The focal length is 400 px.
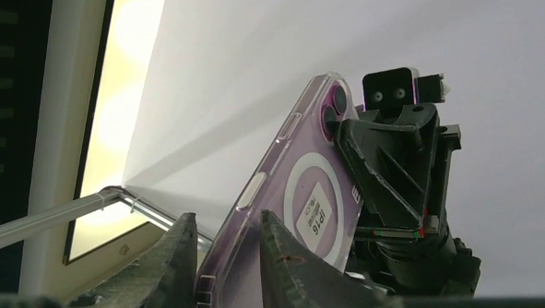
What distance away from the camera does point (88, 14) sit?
6.556 feet

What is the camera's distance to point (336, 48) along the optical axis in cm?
74.9

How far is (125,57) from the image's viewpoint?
251.5 centimetres

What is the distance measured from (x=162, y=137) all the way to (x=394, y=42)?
532 mm

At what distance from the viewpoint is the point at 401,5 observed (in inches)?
27.61

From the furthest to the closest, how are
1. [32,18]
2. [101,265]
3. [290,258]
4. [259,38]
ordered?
[101,265]
[32,18]
[259,38]
[290,258]

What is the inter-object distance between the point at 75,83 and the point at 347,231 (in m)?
2.169

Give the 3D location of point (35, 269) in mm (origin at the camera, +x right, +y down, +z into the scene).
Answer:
(-1550, 756, 2426)

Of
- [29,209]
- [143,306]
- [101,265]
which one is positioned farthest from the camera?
[101,265]

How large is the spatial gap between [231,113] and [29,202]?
1.899 m

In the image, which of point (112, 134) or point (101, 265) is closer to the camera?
point (112, 134)

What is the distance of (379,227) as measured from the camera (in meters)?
0.260

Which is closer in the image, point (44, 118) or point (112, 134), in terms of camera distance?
point (44, 118)

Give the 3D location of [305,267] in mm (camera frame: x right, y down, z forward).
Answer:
(7, 25, 89)

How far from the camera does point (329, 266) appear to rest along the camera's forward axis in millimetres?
92

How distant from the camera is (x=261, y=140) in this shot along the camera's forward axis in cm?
83.1

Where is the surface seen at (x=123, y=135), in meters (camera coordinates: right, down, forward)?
(-1.067, -0.135, 2.749)

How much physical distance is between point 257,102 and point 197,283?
71.2 cm

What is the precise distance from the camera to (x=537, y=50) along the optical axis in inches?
25.50

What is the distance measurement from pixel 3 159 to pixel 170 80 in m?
1.550

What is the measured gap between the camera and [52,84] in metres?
1.966

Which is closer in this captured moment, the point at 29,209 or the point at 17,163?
the point at 17,163

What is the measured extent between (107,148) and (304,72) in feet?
7.351
